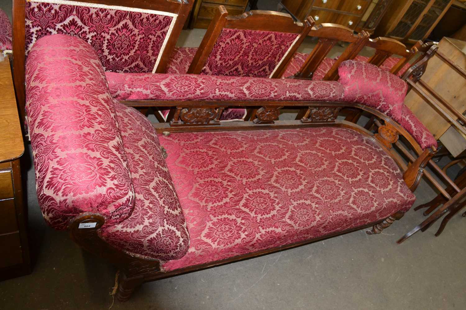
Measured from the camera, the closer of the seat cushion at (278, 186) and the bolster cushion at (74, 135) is the bolster cushion.
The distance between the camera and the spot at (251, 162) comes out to 2.1 m.
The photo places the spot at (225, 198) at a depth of 1.9 m.
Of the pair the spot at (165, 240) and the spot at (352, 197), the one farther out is the spot at (352, 197).
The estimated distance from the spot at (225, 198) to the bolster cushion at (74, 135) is 0.7 m.
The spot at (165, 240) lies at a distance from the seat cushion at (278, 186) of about 0.7 m.
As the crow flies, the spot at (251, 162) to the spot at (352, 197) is 0.5 m.
